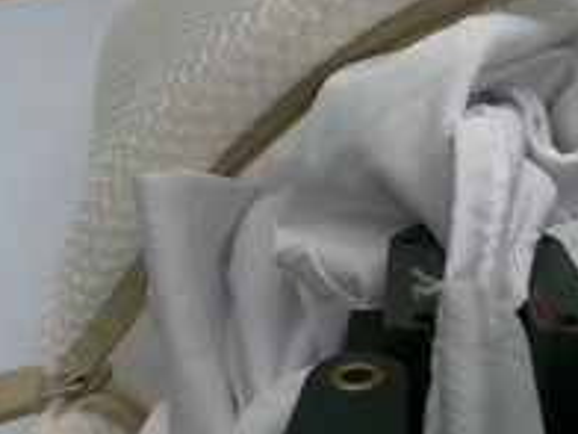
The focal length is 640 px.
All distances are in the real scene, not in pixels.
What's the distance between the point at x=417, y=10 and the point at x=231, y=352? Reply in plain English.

Going straight from the point at x=417, y=10 to the point at x=231, y=352 covers 0.072 m.

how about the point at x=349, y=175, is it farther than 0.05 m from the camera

Yes

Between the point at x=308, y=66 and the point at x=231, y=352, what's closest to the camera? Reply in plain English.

For the point at x=308, y=66 versus the point at x=231, y=352, closer to the camera is the point at x=308, y=66.

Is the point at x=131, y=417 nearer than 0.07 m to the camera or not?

No

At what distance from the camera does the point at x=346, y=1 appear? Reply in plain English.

The point at x=346, y=1 sits 0.102 m from the camera.

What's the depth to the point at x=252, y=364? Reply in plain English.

Along the camera's viewing axis, the point at x=252, y=364 is 0.125 m out.

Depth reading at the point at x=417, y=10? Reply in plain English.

In this image, the depth of the point at x=417, y=10 is roughly 0.101 m.

